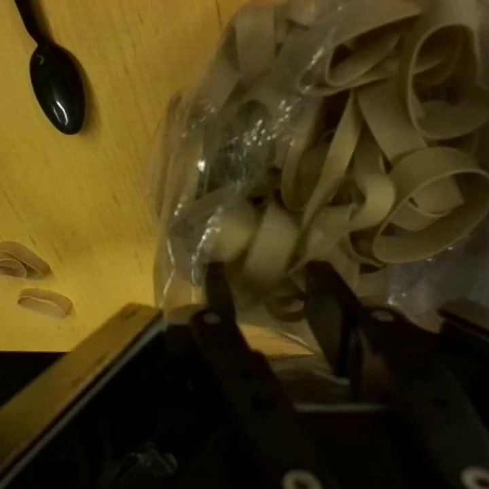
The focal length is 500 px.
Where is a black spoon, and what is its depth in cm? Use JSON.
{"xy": [56, 80], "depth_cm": 32.2}
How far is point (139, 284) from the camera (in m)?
0.452
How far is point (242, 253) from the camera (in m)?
0.186
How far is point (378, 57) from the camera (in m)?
0.161
